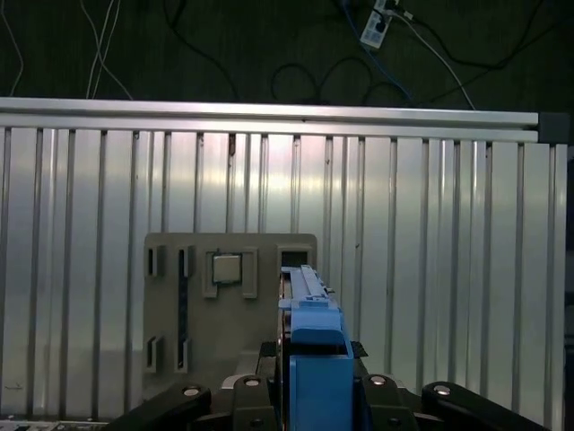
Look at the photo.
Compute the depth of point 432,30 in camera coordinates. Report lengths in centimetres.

128.3 centimetres

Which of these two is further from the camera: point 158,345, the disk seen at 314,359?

Point 158,345

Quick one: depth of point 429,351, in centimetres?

43.4 centimetres

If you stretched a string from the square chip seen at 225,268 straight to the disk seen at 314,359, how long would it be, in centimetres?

30.5 centimetres

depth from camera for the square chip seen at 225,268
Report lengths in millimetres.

417 millimetres

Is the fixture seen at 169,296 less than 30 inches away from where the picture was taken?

Yes

